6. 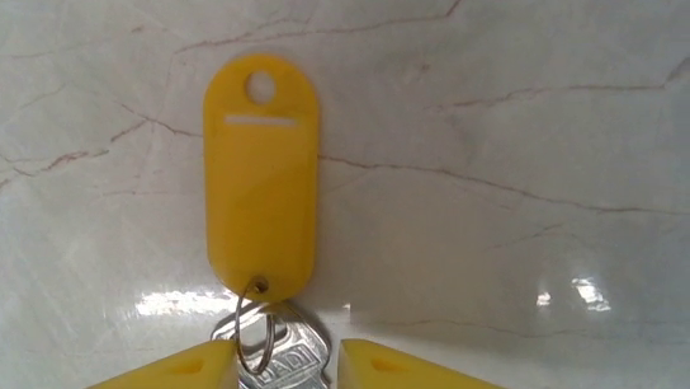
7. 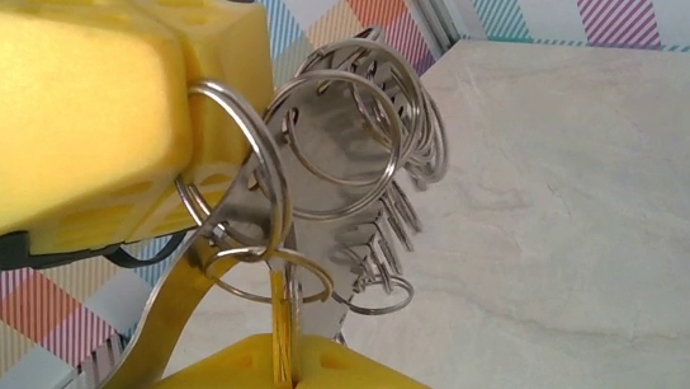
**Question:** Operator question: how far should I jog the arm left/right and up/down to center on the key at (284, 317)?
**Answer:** The sideways and vertical offset from the gripper's axis to the key at (284, 317) is 0.0 centimetres to the left and 1.8 centimetres up.

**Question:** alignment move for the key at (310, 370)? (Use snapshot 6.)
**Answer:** The alignment correction needed for the key at (310, 370) in the gripper's own frame is 0.5 centimetres to the right and 1.2 centimetres down.

